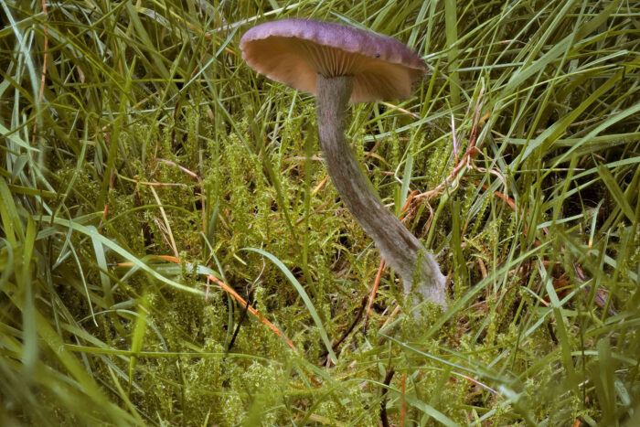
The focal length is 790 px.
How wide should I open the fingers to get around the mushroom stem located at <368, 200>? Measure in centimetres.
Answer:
Just about 0.8 cm.
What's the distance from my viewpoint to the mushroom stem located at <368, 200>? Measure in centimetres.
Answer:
Approximately 21.1 cm.
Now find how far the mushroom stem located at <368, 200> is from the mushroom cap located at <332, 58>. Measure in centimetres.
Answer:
About 3.9 cm.
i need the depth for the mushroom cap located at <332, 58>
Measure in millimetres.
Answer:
201 mm.
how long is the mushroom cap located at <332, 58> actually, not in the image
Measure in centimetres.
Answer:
4.8 cm end to end.
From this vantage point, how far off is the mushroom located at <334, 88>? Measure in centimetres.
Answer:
Close to 20.9 cm.
